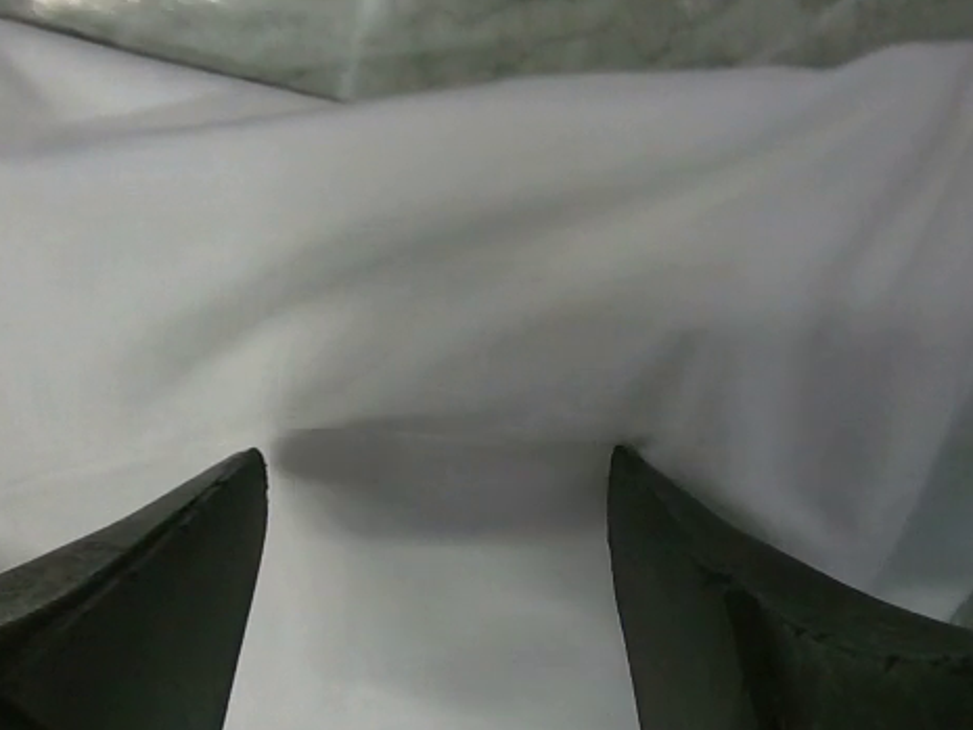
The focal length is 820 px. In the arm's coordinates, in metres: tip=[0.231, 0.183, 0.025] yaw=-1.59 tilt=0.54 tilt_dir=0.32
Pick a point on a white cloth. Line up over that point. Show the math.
White cloth: at (80, 272)
Where the gripper would land: (443, 456)
Gap right in the picture ≈ -0.072 m
Gap up in the picture ≈ 0.032 m
Picture right, in the arm's axes = (cos(yaw), sin(yaw)) = (cos(-1.59), sin(-1.59)) = (-0.019, -1.000)
Picture up, in the arm's axes = (-sin(yaw), cos(yaw)) = (1.000, -0.019)
Move = gap right * picture right + gap up * picture up = -0.072 * (-0.019, -1.000) + 0.032 * (1.000, -0.019) = (0.033, 0.071) m
Target = tip + move = (0.231, 0.183) + (0.033, 0.071) = (0.264, 0.254) m
Distance to move = sqrt(0.033^2 + 0.071^2) = 0.078 m
Already lined up (within 0.02 m)? 0.078 >= 0.02, so no
